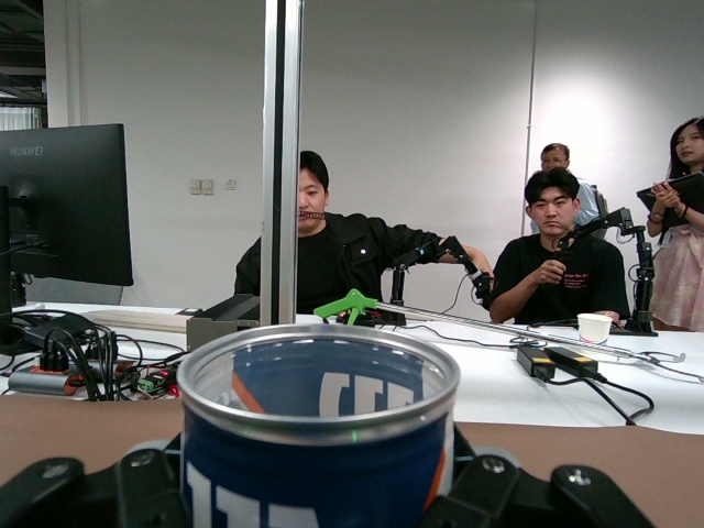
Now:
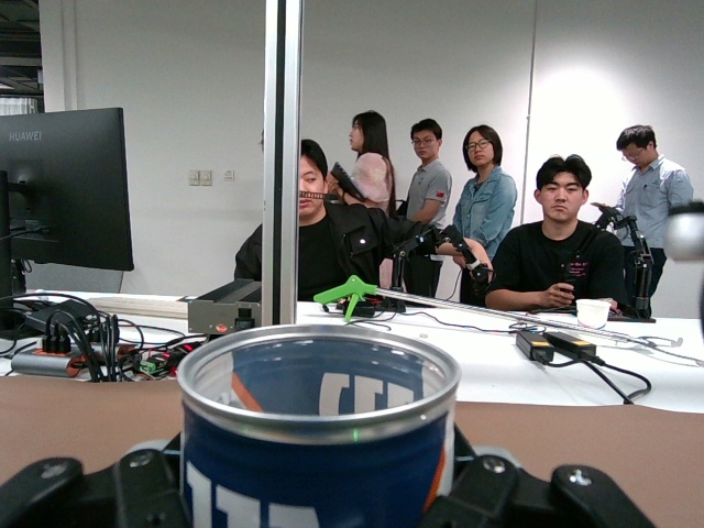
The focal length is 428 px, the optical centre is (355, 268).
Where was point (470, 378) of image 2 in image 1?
[469, 396]
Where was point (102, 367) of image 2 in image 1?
[100, 385]
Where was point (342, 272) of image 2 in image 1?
[343, 282]
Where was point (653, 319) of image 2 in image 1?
[655, 333]
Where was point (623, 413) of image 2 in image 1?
[625, 434]
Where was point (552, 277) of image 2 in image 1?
[552, 290]
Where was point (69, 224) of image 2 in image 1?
[69, 239]
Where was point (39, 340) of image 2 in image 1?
[36, 357]
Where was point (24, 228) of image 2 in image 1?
[24, 242]
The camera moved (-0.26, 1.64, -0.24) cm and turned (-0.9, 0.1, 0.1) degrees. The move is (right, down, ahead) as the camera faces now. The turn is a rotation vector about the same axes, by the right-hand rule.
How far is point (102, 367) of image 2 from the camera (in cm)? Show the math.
Same point in image 1: (100, 385)
Lens distortion: small
Without the rotation = (100, 385) rotated by (0.9, -0.1, -0.1) degrees = (100, 378)
Parallax in y = 378 - 367 = 11 px
Pixels from centre = 378 - 268 = 110 px
Depth = (focal length · move down - pixels from centre · move ahead) / parallax = (428 · 1.64 - 110 · (-0.24)) / 11 = (701.92 - (-26.4)) / 11 = 728.32 / 11 = 66.2 cm
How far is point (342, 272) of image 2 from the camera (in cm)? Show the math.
Same point in image 1: (343, 282)
Lens distortion: small
Without the rotation = (343, 282) rotated by (0.9, -0.1, -0.1) degrees = (342, 275)
Parallax in y = 275 - 272 = 3 px, too small to triangulate
Depth by eye ≈ 165.0 cm
